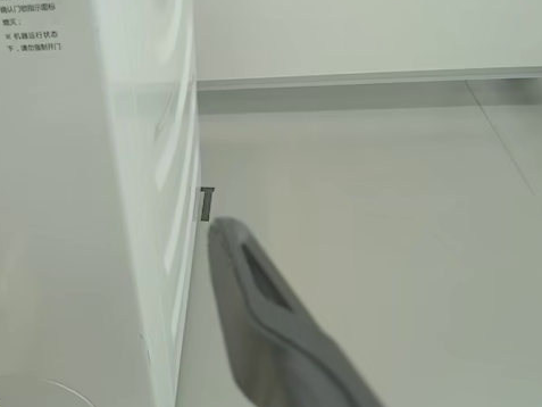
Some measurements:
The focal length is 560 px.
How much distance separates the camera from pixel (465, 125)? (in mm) 1008 mm
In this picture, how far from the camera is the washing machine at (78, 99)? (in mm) 279 mm
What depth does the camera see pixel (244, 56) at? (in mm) 904 mm
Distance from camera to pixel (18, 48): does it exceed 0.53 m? No
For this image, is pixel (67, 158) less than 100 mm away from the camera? No
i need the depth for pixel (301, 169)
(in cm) 91.2 cm
